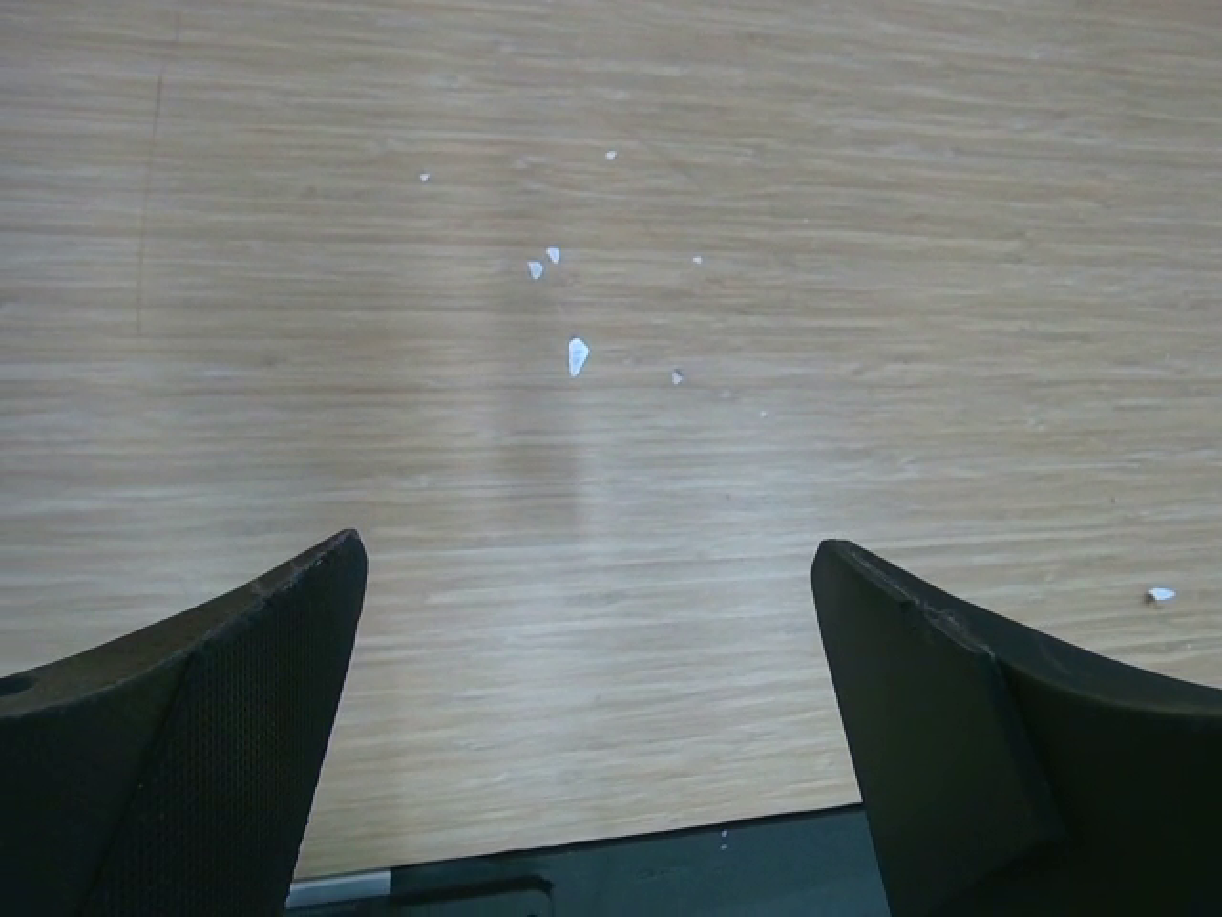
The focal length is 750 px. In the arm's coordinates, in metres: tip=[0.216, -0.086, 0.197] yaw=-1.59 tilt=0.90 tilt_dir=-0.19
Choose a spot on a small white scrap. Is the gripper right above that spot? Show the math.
Small white scrap: pixel (579, 348)
Spot straight below the gripper: (511, 504)
Error right in the image ≈ 0.030 m
Error up in the image ≈ 0.069 m
Image right, in the arm's axes = (cos(yaw), sin(yaw)) = (cos(-1.59), sin(-1.59)) = (-0.019, -1.000)
Image up, in the arm's axes = (-sin(yaw), cos(yaw)) = (1.000, -0.019)
Move = error right × image right + error up × image up = 0.030 × (-0.019, -1.000) + 0.069 × (1.000, -0.019) = (0.068, -0.031) m
Target = tip + move = (0.216, -0.086) + (0.068, -0.031) = (0.284, -0.117) m
Length of the move = √(0.068² + (-0.031)²) = 0.075 m
Lined up (within 0.02 m)? 0.075 ≥ 0.02, so no
